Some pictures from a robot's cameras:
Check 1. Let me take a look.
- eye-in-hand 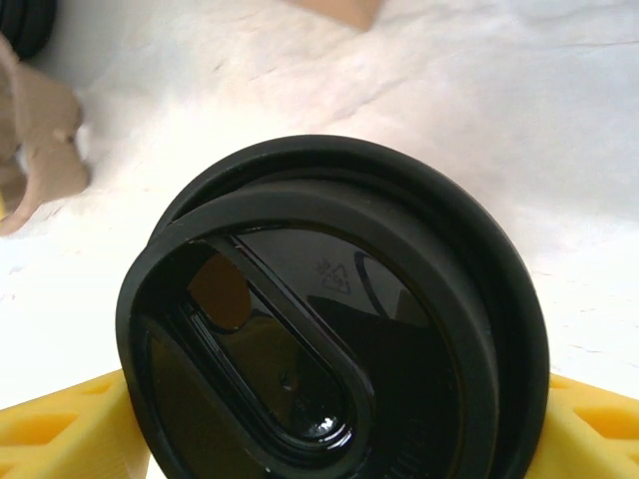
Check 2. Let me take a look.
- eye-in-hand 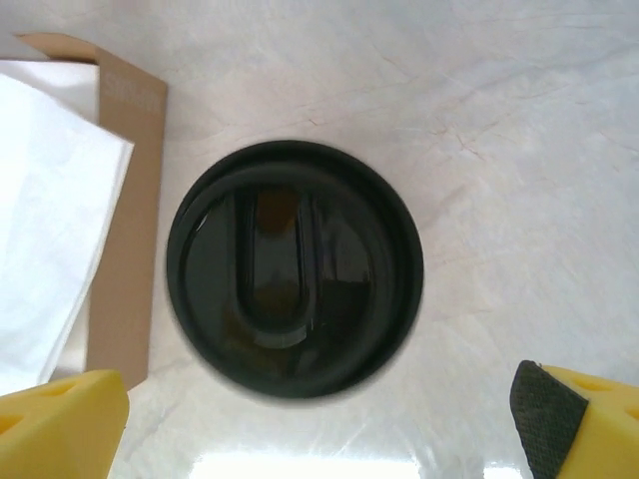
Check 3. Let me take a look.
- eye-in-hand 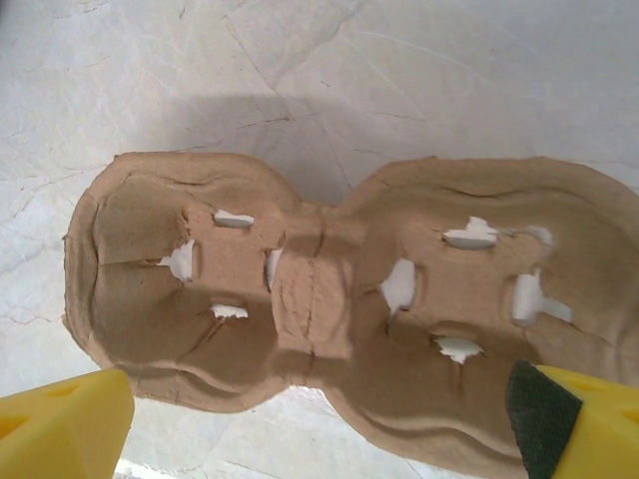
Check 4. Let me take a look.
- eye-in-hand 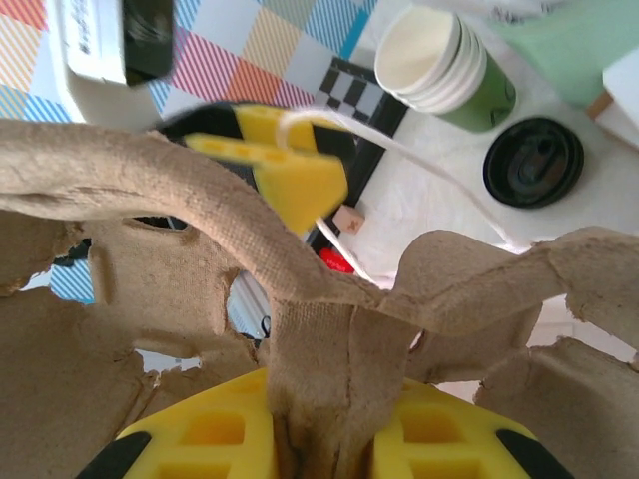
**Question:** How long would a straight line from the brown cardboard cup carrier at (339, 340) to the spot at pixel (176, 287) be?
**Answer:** approx 6.3 centimeters

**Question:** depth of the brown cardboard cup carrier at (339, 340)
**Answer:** Maybe 6.5 centimeters.

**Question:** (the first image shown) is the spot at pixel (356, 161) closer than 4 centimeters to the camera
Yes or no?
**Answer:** no

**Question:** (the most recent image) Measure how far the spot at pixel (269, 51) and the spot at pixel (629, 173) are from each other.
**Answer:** My estimate is 55.6 centimeters.

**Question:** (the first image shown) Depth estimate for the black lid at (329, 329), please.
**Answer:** The camera is 6.7 centimeters from the black lid at (329, 329).

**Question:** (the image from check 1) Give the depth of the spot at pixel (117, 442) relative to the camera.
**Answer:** That's 7.6 centimeters.

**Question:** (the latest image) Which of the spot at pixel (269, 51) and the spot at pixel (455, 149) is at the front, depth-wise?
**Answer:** Looks like the spot at pixel (455, 149).

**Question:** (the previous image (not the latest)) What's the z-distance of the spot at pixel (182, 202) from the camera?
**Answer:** Somewhere near 19.2 centimeters.

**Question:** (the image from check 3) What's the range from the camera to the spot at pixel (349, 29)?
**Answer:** Somewhere near 17.0 centimeters.

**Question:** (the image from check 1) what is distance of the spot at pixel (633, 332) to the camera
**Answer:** About 15.4 centimeters from the camera.

